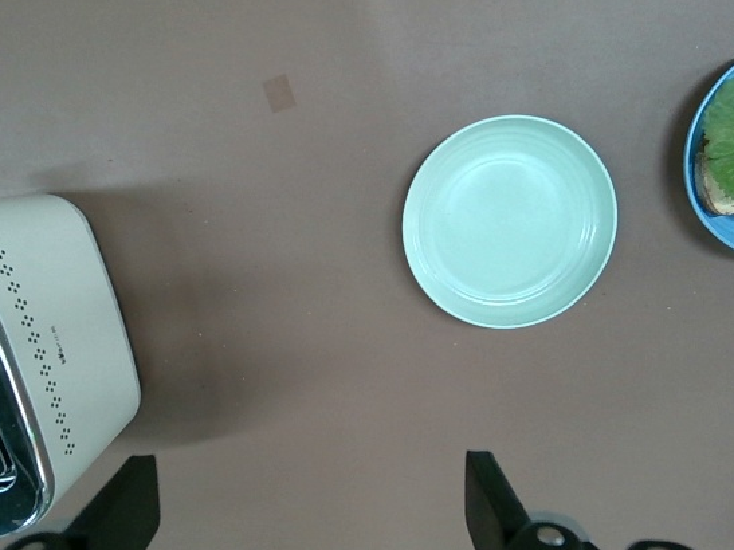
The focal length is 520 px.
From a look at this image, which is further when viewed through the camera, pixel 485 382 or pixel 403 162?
pixel 485 382

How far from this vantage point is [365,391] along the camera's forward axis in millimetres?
546

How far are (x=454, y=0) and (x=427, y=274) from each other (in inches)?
9.88

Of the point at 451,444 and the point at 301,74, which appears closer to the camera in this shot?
the point at 301,74

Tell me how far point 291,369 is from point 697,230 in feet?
1.40

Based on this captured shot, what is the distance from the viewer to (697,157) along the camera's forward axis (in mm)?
488

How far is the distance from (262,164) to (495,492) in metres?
0.42

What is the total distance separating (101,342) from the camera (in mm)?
460

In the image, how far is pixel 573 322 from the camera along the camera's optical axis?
0.53m

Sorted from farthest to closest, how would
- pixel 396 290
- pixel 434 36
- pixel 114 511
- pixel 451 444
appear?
pixel 451 444 → pixel 396 290 → pixel 434 36 → pixel 114 511

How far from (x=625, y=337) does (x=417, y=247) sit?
235mm

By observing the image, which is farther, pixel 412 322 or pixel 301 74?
pixel 412 322

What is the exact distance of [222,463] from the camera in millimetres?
563

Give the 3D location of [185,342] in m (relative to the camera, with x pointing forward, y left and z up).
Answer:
(0.532, 0.188, -0.070)

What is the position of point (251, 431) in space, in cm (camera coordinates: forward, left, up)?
(55.5, 12.4, -16.8)

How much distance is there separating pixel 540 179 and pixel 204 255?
1.094 feet

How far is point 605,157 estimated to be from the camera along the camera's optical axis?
0.50 m

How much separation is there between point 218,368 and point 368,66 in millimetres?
335

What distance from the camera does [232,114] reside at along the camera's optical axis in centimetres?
48.4

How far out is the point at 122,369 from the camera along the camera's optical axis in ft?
1.61

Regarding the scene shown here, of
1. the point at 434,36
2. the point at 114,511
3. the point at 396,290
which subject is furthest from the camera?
the point at 396,290

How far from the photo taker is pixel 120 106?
48.0 centimetres

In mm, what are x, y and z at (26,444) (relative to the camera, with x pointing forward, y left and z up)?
(359, 242, -121)
